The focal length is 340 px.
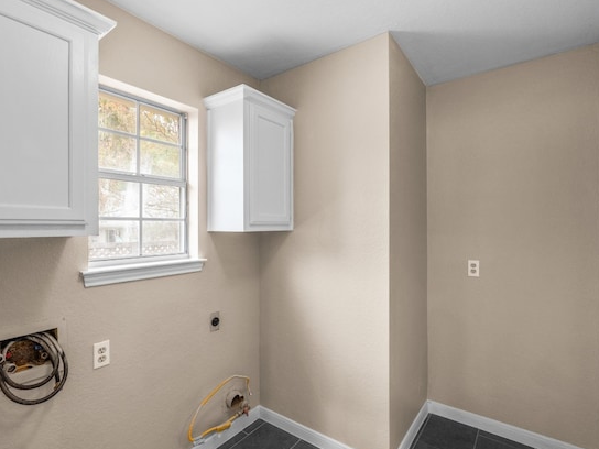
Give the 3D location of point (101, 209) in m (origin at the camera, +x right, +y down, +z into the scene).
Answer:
(-0.98, -0.07, 1.68)

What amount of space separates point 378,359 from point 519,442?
118cm

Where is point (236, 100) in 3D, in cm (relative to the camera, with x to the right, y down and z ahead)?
(-36, -70, 194)

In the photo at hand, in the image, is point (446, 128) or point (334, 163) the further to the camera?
point (446, 128)

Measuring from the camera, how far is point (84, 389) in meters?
1.53

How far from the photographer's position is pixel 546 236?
2165 mm

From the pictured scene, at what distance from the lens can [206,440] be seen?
2.03m

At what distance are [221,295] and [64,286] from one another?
899 mm

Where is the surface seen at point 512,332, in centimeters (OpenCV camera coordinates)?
(140, 71, 227)

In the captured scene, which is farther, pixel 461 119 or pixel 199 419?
pixel 461 119

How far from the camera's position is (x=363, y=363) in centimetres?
200

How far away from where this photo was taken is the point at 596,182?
6.66 ft

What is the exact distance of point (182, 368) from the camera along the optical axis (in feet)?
6.37

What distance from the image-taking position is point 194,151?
6.75ft

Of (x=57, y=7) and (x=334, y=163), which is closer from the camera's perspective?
(x=57, y=7)

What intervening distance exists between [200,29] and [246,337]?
1923mm

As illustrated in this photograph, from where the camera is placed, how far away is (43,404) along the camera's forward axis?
1404mm

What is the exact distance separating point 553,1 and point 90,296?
8.45ft

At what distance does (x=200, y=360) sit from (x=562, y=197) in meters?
2.40

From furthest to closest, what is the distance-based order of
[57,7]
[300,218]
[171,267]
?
[300,218] > [171,267] > [57,7]

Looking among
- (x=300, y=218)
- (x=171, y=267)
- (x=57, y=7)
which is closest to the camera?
(x=57, y=7)

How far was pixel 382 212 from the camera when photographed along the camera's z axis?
193cm

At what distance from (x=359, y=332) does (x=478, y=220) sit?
3.81 feet
